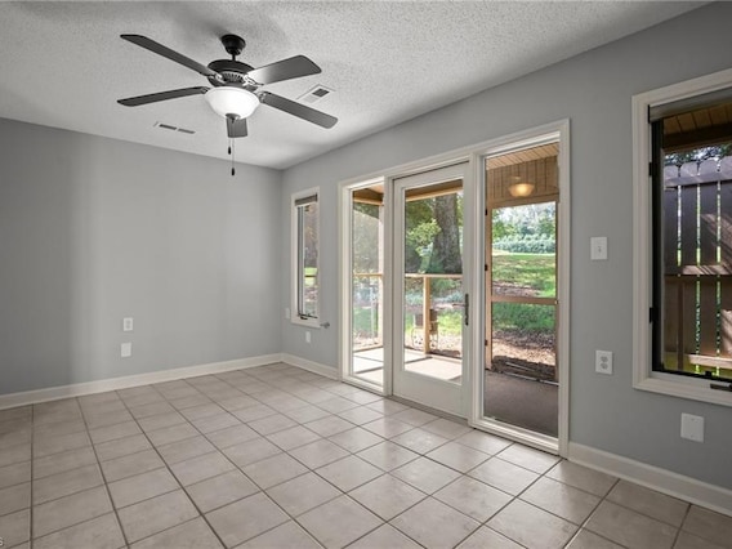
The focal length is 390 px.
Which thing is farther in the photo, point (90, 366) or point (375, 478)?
point (90, 366)

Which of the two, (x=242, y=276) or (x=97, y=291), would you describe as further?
(x=242, y=276)

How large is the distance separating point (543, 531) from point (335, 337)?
117 inches

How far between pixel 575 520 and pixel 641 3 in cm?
269

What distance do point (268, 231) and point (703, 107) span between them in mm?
4548

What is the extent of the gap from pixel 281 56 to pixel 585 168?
6.89 feet

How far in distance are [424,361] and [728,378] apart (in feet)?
7.14

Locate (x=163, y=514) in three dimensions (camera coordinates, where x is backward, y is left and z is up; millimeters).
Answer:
(-2018, 1048, -1239)

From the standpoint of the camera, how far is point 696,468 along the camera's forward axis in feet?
7.01

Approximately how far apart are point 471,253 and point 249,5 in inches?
87.8

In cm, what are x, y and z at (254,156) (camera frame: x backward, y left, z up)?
(-487, 139, 146)

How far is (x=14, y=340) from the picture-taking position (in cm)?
362

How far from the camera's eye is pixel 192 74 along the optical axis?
2.77m

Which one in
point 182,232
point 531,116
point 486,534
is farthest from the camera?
point 182,232

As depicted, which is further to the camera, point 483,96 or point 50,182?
point 50,182

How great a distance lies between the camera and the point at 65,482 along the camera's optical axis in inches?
91.1

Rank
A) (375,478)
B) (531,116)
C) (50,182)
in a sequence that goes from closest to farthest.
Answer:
(375,478) < (531,116) < (50,182)

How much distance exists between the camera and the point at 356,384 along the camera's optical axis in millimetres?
4299

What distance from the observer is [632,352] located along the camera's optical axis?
236 centimetres

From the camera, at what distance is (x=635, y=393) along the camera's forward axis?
7.71 feet

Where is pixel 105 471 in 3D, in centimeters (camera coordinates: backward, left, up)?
(-245, 164, -123)

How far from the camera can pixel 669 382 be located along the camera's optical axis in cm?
224

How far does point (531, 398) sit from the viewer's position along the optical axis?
155 inches
